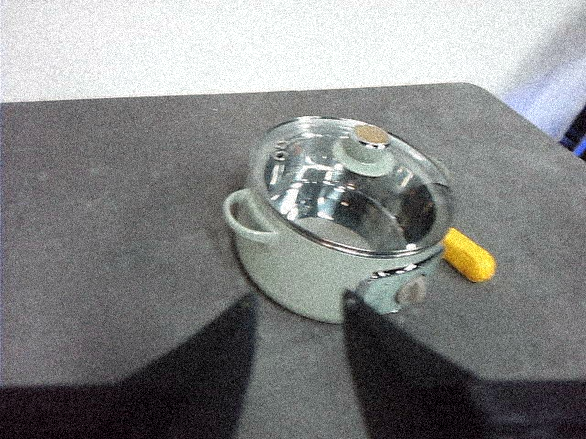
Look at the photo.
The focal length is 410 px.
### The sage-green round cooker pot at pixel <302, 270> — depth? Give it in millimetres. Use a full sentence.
The depth of the sage-green round cooker pot at pixel <302, 270> is 413 millimeters.

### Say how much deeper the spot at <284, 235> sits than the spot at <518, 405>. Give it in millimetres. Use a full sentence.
Seen from the camera, the spot at <284, 235> lies further off than the spot at <518, 405> by about 348 millimeters.

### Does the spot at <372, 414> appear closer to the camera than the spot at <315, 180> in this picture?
Yes

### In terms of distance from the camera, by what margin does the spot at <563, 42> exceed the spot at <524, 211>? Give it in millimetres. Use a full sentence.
Depth-wise, the spot at <563, 42> exceeds the spot at <524, 211> by 489 millimeters.

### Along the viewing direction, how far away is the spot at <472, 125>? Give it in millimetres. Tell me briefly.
The depth of the spot at <472, 125> is 942 millimeters.

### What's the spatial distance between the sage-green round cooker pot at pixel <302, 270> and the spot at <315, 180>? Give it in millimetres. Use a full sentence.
The segment joining the sage-green round cooker pot at pixel <302, 270> and the spot at <315, 180> has a length of 183 millimeters.

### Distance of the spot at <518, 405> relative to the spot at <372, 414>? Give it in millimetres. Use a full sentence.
Taking depth into account, the spot at <372, 414> and the spot at <518, 405> are 55 millimeters apart.

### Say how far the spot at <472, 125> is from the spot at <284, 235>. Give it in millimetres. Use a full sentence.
Measured in 3D, the distance from the spot at <472, 125> to the spot at <284, 235> is 713 millimeters.

